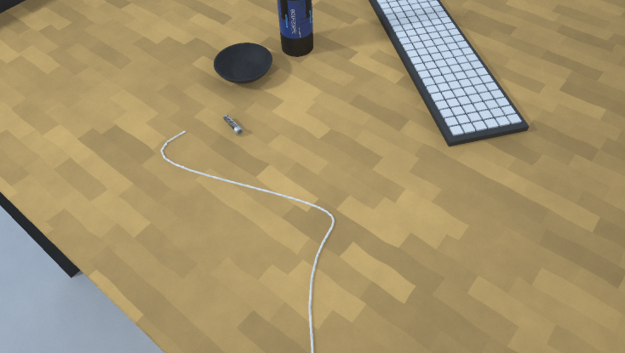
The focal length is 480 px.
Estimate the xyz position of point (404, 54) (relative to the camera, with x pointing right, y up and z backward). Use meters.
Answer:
(0.162, 0.216, -0.851)

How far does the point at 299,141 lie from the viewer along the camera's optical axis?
752mm

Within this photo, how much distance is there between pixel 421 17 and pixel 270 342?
25.97 inches

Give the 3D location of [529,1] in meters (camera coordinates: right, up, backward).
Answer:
(0.433, 0.351, -0.962)

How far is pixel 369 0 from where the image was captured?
3.192 ft

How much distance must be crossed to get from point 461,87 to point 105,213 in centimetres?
59.1

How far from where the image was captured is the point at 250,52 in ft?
2.845

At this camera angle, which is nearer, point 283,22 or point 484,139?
point 484,139

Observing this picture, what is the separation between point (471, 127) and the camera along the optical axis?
73.8 cm

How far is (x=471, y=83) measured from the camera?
80.1cm

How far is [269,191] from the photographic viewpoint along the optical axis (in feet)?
2.269

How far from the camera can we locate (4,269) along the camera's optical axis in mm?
1581

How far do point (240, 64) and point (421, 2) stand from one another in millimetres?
379

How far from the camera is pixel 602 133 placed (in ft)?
2.446

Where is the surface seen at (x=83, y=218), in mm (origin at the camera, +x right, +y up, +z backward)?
(-324, -59, -676)

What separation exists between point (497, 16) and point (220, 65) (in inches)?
21.38

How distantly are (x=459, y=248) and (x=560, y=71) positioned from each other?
1.371 ft

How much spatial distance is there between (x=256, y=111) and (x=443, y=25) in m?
0.391

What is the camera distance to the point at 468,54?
0.845 metres
